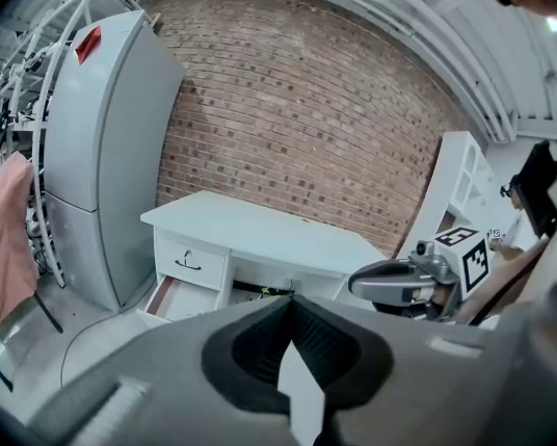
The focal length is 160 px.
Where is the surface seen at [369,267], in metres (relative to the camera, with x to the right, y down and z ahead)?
(0.130, 0.065, 0.199)

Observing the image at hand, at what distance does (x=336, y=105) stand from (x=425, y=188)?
1.204m

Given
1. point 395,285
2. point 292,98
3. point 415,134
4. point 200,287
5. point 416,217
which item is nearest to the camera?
point 395,285

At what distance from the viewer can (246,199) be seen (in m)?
1.111

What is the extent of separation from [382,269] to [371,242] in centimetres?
133.1

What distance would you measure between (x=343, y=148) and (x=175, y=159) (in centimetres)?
121.7

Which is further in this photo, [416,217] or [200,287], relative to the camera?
[416,217]

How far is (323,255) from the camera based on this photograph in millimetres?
679

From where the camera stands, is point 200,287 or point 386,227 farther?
point 386,227

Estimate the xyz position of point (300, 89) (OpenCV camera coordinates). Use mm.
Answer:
(134, -909, 873)

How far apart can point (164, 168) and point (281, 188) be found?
87.5 centimetres

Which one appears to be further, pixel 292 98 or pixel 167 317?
pixel 292 98

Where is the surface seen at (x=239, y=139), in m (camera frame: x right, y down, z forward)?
(-0.267, -0.554, 0.973)

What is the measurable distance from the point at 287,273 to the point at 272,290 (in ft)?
0.721

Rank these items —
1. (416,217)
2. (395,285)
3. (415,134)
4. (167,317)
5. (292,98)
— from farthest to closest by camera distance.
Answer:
(416,217)
(415,134)
(292,98)
(167,317)
(395,285)

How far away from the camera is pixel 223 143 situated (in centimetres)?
97.5

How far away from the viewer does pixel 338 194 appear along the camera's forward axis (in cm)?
114.0

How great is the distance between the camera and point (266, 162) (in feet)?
3.389

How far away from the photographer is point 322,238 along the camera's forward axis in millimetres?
887

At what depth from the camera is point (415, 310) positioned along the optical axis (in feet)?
0.512

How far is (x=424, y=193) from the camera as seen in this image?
3.900 ft

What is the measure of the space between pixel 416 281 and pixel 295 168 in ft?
3.359

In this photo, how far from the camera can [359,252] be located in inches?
33.39
